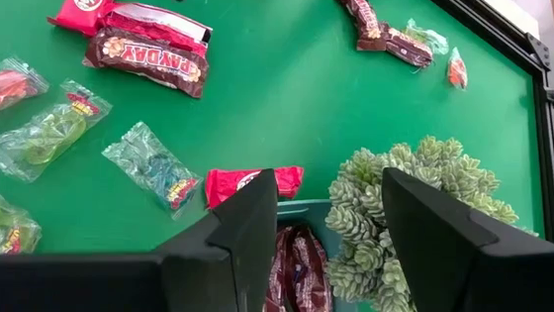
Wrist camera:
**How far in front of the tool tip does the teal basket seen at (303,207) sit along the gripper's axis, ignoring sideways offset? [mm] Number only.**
114

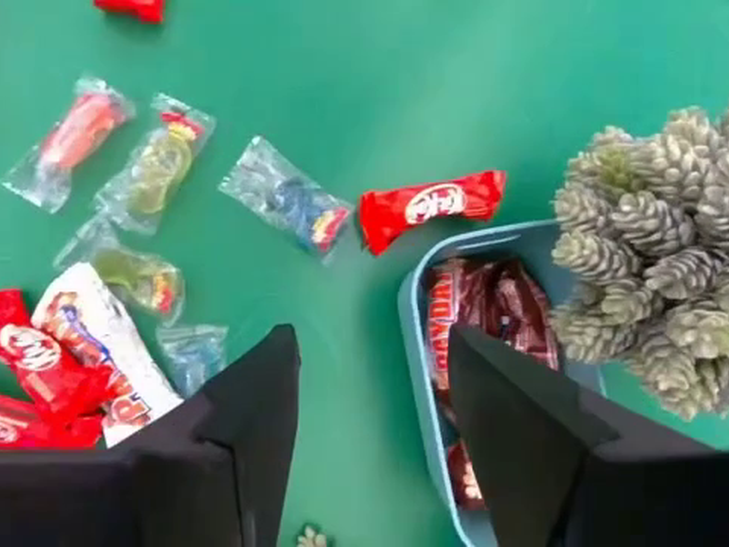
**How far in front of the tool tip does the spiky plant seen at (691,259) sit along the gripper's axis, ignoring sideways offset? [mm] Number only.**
81

